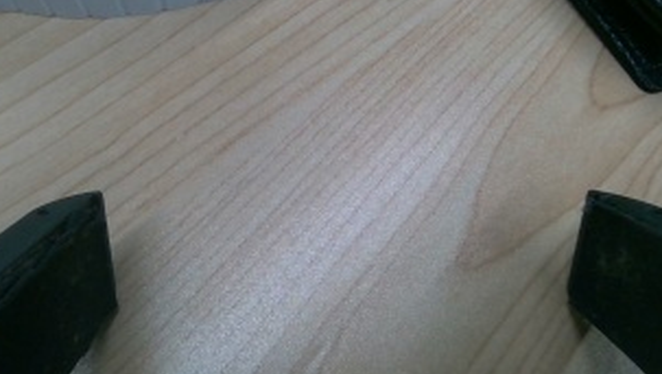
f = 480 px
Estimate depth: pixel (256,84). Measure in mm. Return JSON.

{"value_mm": 117}

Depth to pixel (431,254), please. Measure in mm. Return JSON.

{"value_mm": 101}

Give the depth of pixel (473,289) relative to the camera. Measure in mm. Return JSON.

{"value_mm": 98}

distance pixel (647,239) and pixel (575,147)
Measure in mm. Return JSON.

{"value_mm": 47}

